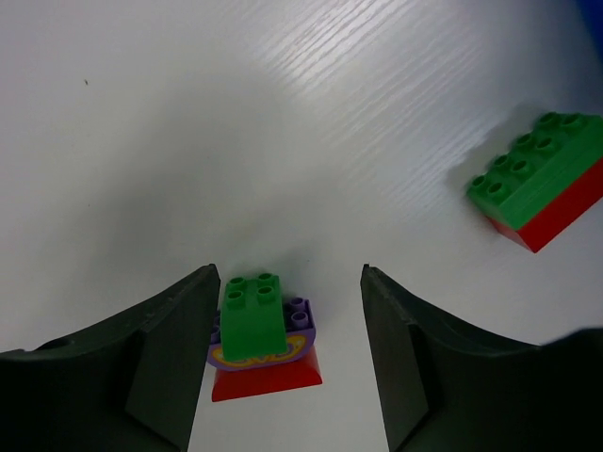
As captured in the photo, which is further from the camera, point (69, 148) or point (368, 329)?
point (69, 148)

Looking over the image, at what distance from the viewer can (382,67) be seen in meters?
0.18

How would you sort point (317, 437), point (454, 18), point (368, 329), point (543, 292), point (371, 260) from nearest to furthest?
point (368, 329)
point (454, 18)
point (371, 260)
point (543, 292)
point (317, 437)

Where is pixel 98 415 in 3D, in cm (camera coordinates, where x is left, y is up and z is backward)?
(3.7, -3.3, -6.5)

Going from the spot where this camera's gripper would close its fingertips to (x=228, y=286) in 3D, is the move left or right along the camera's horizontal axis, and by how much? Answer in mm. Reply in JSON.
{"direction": "left", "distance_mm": 37}

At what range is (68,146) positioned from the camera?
18.1 centimetres

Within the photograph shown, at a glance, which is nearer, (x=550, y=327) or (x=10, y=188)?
(x=10, y=188)

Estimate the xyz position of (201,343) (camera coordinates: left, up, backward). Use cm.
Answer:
(3.6, -4.0, -12.6)

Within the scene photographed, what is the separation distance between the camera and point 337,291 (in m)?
0.23

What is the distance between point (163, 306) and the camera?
0.10 metres

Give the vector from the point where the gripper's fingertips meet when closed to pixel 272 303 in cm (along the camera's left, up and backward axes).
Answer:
(1.0, -2.1, -4.2)

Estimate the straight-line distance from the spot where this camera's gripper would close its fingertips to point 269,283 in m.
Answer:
0.06

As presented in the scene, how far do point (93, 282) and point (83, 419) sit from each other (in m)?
0.17

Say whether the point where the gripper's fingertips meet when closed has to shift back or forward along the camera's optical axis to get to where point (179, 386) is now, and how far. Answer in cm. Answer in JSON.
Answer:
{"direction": "back", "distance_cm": 4.6}

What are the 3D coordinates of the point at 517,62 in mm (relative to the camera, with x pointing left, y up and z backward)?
(-111, 85, -191)

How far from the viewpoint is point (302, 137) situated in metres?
0.19

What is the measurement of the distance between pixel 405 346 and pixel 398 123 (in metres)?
0.14

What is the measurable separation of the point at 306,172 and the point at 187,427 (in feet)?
0.43

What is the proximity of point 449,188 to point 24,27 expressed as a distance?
223 millimetres

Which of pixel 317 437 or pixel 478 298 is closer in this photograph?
pixel 478 298

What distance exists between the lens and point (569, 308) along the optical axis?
249 mm

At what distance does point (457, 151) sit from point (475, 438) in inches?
6.80

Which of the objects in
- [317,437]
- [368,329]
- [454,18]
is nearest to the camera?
[368,329]

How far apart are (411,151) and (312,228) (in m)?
0.07

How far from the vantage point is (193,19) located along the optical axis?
0.17 metres

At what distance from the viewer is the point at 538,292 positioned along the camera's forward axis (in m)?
0.24

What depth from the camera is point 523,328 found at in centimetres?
25.1
